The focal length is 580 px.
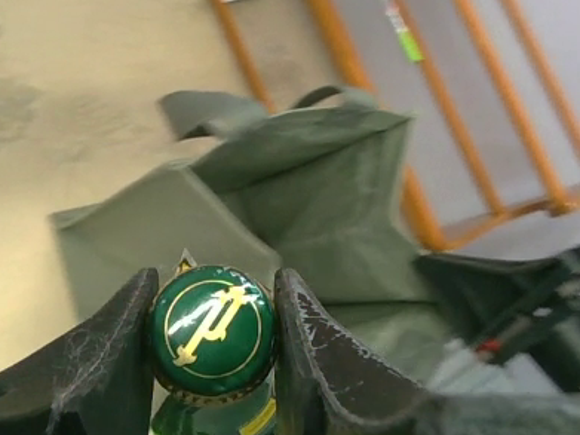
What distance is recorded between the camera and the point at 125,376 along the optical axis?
3.13 inches

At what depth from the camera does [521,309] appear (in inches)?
16.26

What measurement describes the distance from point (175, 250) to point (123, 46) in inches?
14.49

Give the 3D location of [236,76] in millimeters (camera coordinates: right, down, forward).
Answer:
(-74, -194, 784)

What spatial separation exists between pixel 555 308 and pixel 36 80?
55.9 centimetres

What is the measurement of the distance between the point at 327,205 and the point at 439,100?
269 mm

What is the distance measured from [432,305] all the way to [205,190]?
23.3 centimetres

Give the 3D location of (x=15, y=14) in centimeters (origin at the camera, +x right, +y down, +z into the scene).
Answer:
(-31.7, -23.5, 63.2)

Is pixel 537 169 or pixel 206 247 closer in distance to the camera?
pixel 206 247

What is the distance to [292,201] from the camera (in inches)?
24.78

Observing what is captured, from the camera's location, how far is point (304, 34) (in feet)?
2.856

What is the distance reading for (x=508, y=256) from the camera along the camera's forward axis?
0.854 meters

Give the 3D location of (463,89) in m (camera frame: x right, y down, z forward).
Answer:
(0.231, -0.171, 0.779)

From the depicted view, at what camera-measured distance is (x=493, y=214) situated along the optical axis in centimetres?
74.0

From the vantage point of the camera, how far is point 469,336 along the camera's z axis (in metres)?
0.450

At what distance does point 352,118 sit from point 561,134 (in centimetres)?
30.1

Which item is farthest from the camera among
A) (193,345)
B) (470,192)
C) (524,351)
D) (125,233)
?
(470,192)

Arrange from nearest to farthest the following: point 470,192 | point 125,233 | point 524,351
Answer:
point 524,351 → point 125,233 → point 470,192

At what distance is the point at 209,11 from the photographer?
2.581ft

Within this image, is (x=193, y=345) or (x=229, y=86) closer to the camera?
(x=193, y=345)

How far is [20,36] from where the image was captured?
2.062ft

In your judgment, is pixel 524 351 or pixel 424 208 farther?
pixel 424 208

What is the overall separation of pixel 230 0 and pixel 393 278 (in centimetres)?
48.2
